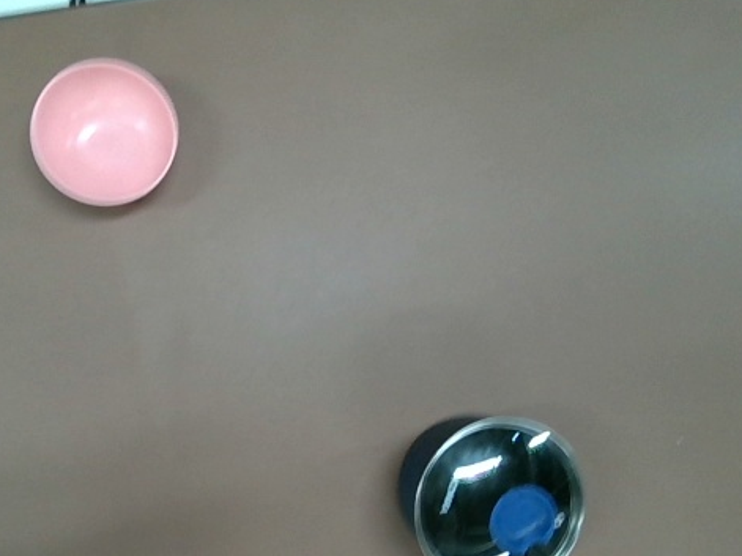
Before I do anything, I need to know how wide the pink plate is. Answer in cm. Round it. Format: JSON
Answer: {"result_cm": 14}
How far away from the viewer does the pink plate sit, in cm? Round it. Format: JSON
Answer: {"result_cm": 60}
